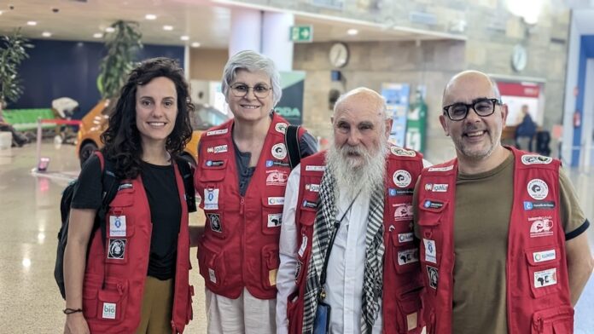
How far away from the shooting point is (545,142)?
18.6 m

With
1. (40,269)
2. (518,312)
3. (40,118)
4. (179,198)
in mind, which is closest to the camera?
(518,312)

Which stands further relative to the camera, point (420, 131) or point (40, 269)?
point (420, 131)

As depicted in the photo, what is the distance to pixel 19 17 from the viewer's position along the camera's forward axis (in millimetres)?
9211

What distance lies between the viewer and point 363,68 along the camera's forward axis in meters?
18.2

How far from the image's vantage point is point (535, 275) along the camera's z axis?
2.18 meters

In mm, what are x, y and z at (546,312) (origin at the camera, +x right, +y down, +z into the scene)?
(871, 508, 2189)

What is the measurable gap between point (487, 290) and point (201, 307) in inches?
128

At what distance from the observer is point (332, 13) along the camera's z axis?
13.2m

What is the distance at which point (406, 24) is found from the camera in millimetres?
15188

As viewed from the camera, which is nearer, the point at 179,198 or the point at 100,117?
the point at 179,198

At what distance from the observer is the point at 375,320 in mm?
2377

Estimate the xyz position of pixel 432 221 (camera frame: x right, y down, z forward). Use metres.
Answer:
(0.49, 0.20, 2.28)

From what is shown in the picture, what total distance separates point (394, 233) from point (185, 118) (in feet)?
3.42

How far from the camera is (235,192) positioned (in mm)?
2711

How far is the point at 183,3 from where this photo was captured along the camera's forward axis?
36.8 feet

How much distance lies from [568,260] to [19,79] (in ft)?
28.8

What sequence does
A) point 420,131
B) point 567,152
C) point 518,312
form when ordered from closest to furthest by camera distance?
point 518,312 < point 420,131 < point 567,152

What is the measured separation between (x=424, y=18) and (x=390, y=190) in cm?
1394

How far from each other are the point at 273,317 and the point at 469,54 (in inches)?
597

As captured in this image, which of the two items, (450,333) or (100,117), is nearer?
(450,333)

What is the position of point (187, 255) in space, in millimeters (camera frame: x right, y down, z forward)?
(-457, 368, 2613)

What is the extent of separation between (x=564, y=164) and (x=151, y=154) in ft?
62.9
